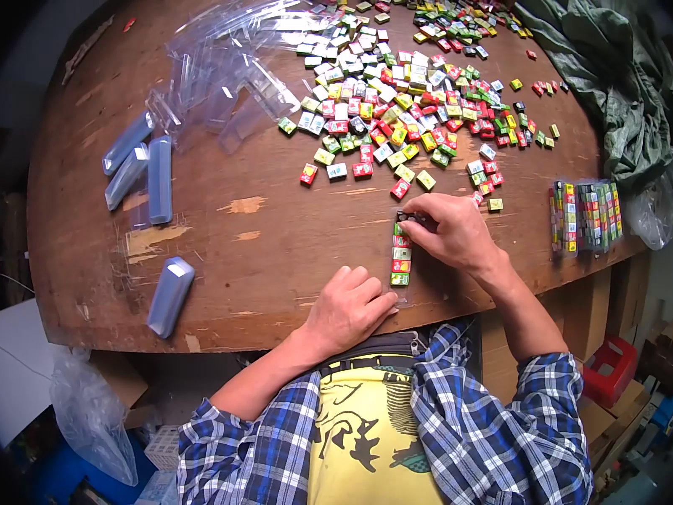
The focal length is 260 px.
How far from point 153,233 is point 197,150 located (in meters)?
0.15

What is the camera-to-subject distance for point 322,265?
14.10 inches

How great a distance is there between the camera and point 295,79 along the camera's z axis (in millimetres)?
327

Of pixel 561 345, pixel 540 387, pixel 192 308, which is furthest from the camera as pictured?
pixel 192 308

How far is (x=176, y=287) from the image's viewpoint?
326 millimetres

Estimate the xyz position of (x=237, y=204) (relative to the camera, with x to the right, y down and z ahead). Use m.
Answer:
(-0.141, -0.068, 0.348)

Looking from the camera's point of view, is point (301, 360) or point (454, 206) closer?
point (454, 206)

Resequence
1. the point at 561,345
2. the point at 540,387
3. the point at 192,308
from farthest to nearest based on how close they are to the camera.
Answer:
the point at 192,308
the point at 561,345
the point at 540,387

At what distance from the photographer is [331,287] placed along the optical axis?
12.74 inches

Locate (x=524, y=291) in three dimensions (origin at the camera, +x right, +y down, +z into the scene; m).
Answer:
(0.236, 0.048, 0.262)

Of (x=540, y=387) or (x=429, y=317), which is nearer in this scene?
(x=540, y=387)

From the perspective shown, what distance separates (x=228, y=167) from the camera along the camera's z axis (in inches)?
13.45

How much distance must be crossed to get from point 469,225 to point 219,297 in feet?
1.16

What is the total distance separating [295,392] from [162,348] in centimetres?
30.0

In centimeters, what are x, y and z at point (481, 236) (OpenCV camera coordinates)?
(16.7, -1.9, 26.6)

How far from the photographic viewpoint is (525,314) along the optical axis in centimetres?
25.4

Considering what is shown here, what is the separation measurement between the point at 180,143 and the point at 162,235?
0.15 meters

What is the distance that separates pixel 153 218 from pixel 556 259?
27.83 inches

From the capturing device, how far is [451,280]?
0.35 m

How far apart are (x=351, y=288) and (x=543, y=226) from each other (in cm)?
36.2

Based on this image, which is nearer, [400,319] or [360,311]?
[360,311]

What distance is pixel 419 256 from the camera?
34.9 cm

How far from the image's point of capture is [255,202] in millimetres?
348
